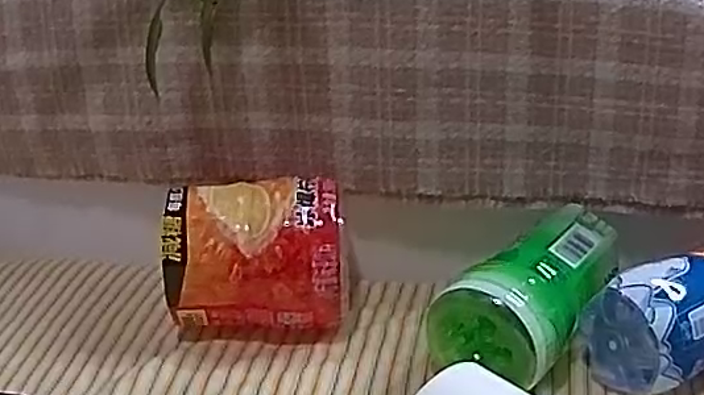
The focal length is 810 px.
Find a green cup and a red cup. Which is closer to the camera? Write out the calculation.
Green cup: at (514, 299), depth ≈ 38.3 cm
Red cup: at (253, 256), depth ≈ 42.2 cm
Comparison: 38.3 < 42.2
Closer to the camera: green cup
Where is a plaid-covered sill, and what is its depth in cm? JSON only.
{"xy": [535, 82], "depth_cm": 44.4}
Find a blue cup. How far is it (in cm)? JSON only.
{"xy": [692, 314], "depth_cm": 37.7}
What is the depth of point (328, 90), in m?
0.457
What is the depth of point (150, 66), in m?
0.447
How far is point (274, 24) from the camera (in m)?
0.443
